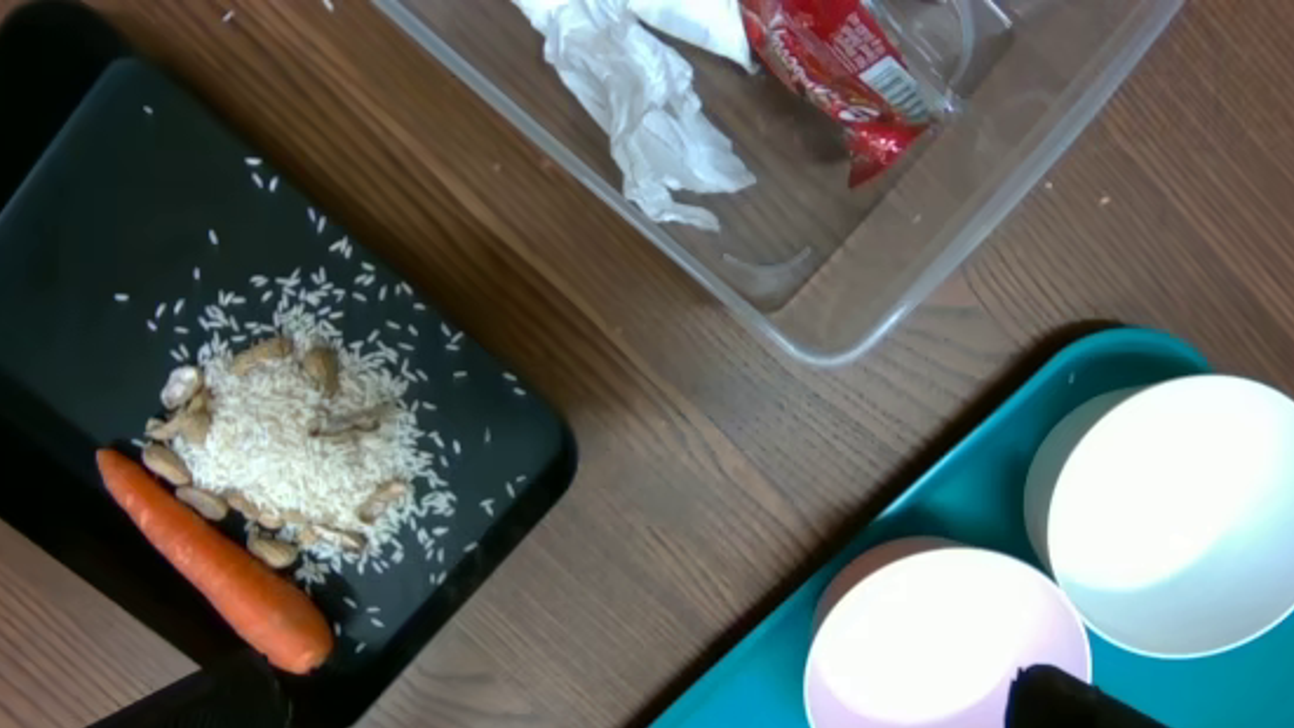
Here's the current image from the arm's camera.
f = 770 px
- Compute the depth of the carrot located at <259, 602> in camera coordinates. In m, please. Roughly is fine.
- The camera is 0.33 m from the carrot located at <259, 602>.
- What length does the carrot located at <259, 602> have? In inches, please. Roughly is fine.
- That's around 5 in.
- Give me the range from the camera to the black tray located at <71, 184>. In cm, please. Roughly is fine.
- Estimated at 32 cm.
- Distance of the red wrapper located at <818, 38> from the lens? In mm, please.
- Its depth is about 294 mm.
